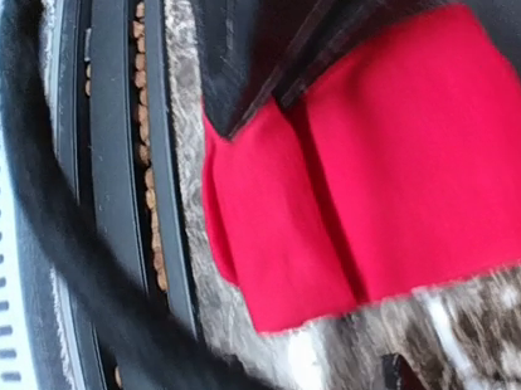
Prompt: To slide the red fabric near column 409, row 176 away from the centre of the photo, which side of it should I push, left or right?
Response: left

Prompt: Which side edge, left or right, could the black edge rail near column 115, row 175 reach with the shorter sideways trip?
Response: left

